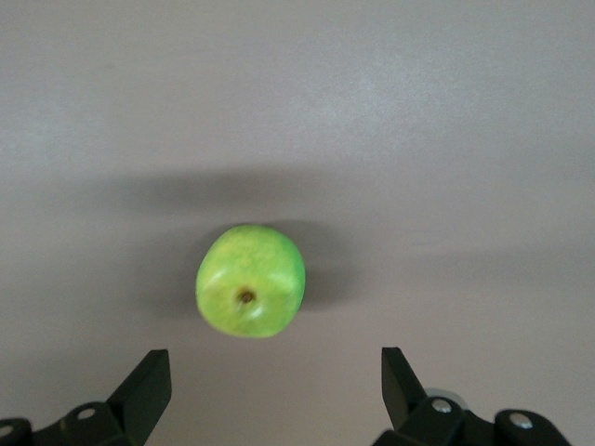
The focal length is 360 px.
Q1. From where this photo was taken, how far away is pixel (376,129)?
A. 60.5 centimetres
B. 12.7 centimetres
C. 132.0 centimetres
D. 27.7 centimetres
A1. D.

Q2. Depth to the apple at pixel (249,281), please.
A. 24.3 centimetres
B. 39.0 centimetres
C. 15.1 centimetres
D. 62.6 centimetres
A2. A.

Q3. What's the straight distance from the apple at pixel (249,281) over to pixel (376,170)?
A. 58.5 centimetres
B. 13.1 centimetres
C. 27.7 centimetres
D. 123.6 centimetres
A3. B.

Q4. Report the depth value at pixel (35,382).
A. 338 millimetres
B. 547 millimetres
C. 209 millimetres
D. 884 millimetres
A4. A.

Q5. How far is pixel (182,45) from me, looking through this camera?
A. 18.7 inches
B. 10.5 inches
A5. B.

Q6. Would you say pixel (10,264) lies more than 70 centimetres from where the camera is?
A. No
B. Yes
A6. A.

